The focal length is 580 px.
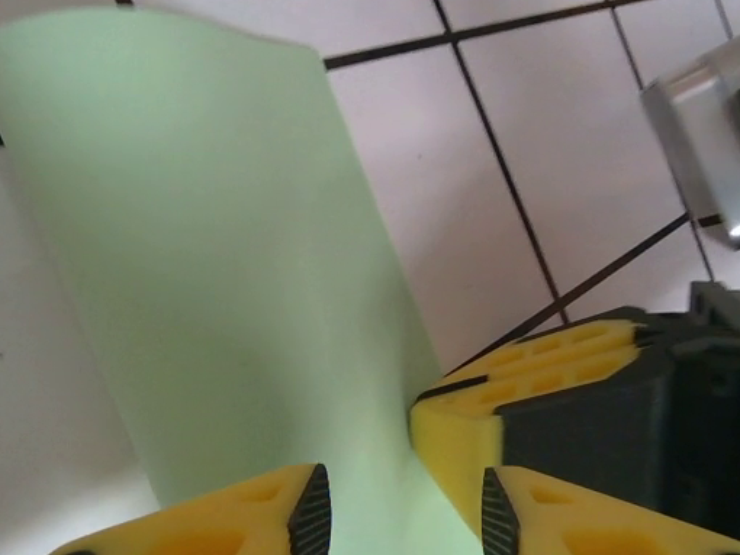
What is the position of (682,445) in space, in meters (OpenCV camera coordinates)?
(0.066, 0.036, 0.118)

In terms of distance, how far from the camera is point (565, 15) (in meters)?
0.228

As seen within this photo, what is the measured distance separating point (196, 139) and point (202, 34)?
0.029 metres

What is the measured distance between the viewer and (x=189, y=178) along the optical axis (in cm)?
14.3

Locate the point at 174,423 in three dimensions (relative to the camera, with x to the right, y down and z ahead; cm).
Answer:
(-4.4, 3.4, 13.3)

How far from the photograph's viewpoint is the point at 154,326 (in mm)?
134

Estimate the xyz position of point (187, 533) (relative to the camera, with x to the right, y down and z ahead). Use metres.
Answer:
(-0.022, 0.031, 0.070)

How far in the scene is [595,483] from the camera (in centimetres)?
11.9

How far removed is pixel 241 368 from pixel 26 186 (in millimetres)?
61

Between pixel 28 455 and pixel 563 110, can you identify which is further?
pixel 563 110

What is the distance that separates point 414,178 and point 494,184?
33mm

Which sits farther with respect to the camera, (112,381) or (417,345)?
(417,345)

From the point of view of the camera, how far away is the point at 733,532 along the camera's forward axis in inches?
4.56

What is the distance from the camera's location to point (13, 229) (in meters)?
0.123

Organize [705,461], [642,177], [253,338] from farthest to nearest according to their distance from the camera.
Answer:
[642,177], [253,338], [705,461]

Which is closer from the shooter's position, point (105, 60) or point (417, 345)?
point (105, 60)

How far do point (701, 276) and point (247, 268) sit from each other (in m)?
0.209

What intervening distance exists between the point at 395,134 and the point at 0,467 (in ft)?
0.426

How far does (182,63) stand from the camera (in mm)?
146

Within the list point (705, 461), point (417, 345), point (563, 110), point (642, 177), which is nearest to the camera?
point (705, 461)

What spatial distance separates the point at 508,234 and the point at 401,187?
4.4cm

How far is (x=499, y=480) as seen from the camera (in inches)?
3.24

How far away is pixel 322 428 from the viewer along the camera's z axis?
0.493 feet
